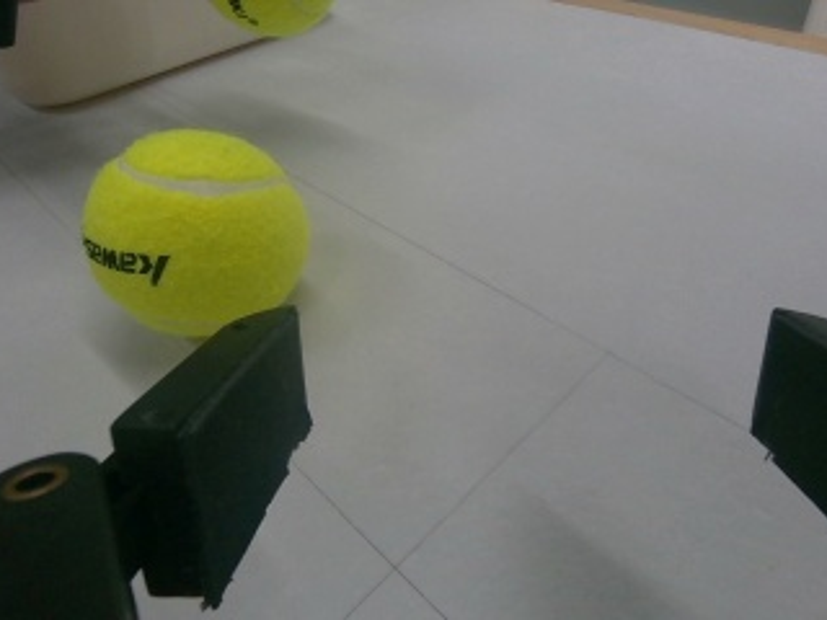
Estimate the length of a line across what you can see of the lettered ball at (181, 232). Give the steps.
Real size ≈ 6.2 cm
Opposite edges: (94, 270), (292, 186)
Size in the image = √((292 - 94)² + (270 - 186)²) = 215 px
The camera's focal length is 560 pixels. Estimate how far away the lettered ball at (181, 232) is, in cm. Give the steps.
Distance = focal length · real size / size in the image = 560 · 6.2 / 215 = 16.1 cm
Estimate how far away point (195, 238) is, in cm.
15.8
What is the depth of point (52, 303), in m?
0.214
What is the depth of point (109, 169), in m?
0.165
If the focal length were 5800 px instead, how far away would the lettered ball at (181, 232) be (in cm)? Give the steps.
Distance = focal length · real size / size in the image = 5800 · 6.2 / 215 = 167.3 cm
